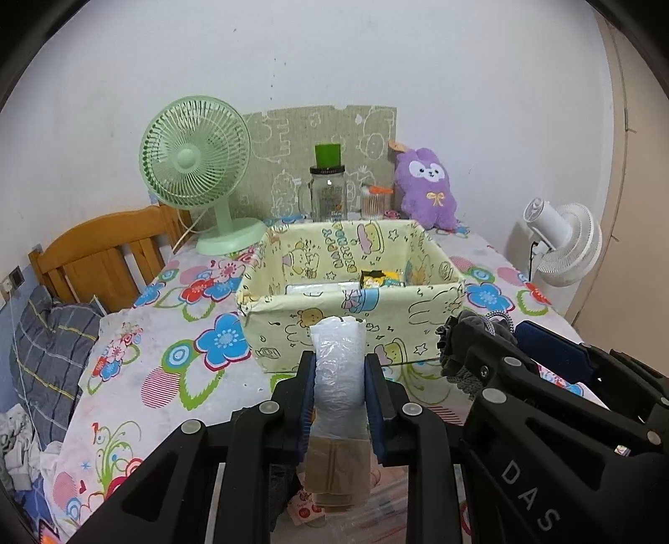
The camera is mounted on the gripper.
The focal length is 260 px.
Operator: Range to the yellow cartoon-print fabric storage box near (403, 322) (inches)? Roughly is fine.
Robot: around 8 inches
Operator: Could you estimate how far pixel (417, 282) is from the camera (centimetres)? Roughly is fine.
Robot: around 30 centimetres
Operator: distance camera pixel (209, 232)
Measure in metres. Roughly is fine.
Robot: around 0.54 metres
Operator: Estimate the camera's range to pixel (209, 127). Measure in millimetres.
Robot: around 315 millimetres
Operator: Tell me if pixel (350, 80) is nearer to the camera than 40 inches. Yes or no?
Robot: yes
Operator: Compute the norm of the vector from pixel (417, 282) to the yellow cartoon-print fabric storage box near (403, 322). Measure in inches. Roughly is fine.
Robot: around 4 inches
